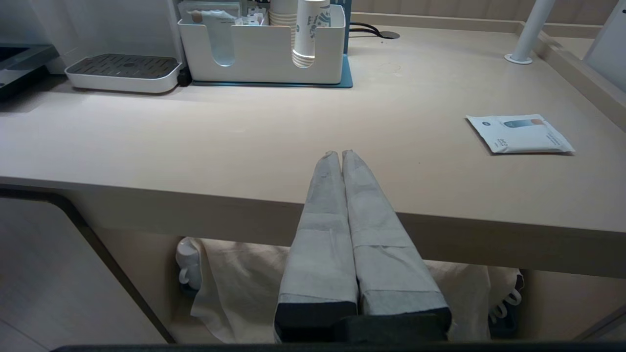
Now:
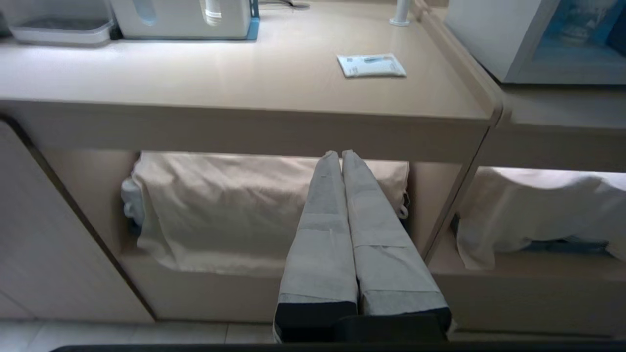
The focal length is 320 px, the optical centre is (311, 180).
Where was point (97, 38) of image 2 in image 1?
[163, 86]
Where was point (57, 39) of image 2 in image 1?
[118, 86]
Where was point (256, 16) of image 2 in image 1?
[345, 53]
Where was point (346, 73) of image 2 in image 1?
[492, 147]
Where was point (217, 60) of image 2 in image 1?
[312, 120]
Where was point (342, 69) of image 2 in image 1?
[482, 139]
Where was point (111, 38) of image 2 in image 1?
[179, 84]
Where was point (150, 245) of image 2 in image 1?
[205, 314]
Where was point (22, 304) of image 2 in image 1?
out of view
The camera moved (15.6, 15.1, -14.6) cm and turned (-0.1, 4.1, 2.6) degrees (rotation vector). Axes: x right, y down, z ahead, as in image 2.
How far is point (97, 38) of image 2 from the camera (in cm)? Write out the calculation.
Same point in image 1: (163, 86)
Lens distortion: small
Corrected for the turn = (163, 86) rotated by (0.1, -4.1, -2.6) degrees = (130, 89)
Parallax in y = 89 - 38 = 51 px
Pixels from centre = 89 - 180 = -91 px
Depth = (focal length · move down - pixels from centre · move ahead) / parallax = (320 · 15.1 - (-91) · (-14.6)) / 51 = (4832 - 1328.6) / 51 = 3503.4 / 51 = 68.7 cm
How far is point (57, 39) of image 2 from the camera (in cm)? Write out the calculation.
Same point in image 1: (118, 86)
Lens distortion: small
Corrected for the turn = (118, 86) rotated by (0.1, -4.1, -2.6) degrees = (81, 91)
Parallax in y = 91 - 39 = 52 px
Pixels from centre = 91 - 180 = -89 px
Depth = (focal length · move down - pixels from centre · move ahead) / parallax = (320 · 15.1 - (-89) · (-14.6)) / 52 = (4832 - 1299.4) / 52 = 3532.6 / 52 = 67.9 cm
